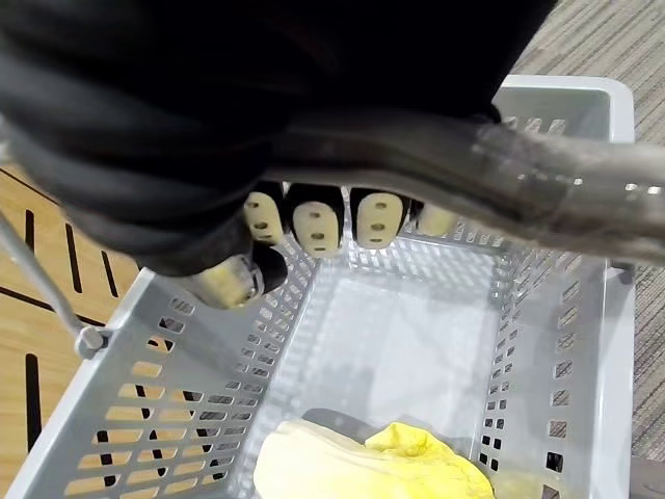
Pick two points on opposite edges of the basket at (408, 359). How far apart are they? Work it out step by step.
Actual size ≈ 26.5 cm
Endpoints: (92, 359), (632, 359)
Size in pixels = 632 − 92 = 540 px
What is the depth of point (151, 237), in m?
0.064
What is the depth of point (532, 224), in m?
0.063
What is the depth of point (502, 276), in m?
0.337
